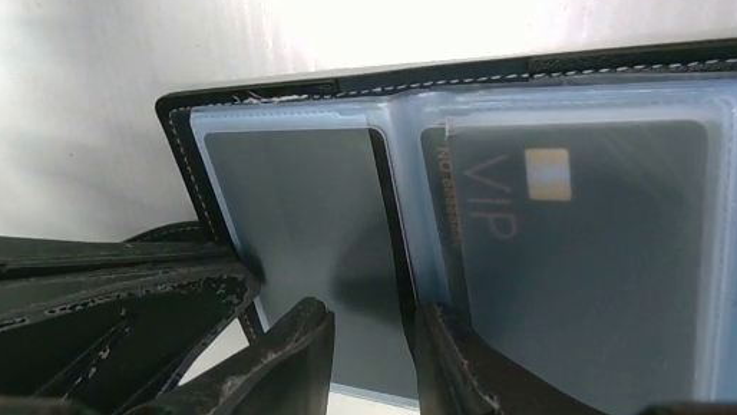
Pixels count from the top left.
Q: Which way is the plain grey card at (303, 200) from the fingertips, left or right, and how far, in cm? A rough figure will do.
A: 2 left
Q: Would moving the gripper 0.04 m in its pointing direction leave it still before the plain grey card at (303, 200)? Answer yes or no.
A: no
